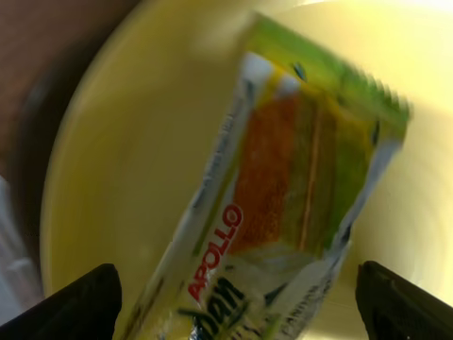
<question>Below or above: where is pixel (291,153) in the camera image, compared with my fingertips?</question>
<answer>above</answer>
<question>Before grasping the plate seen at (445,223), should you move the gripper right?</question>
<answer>yes</answer>
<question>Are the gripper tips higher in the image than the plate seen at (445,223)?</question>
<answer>no</answer>
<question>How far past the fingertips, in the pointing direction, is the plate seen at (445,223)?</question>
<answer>0.7cm</answer>
